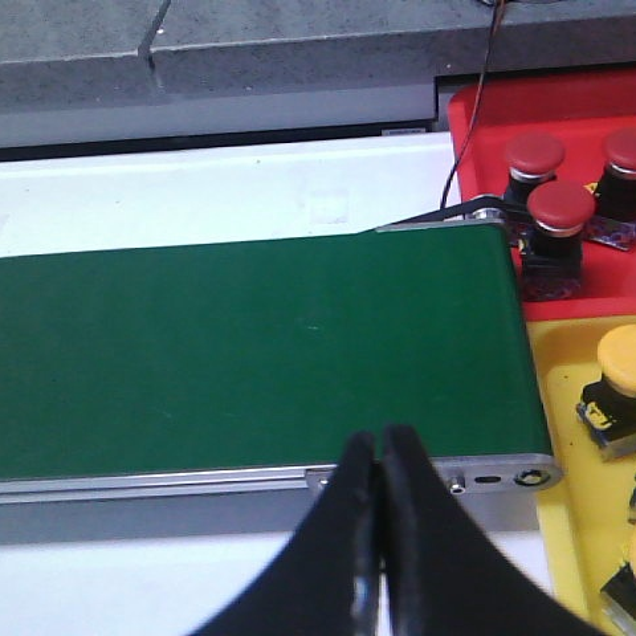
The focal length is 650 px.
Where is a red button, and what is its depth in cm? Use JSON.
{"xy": [535, 153], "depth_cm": 41.0}
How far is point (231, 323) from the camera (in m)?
0.350
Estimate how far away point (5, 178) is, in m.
0.573
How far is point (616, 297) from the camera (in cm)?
42.5
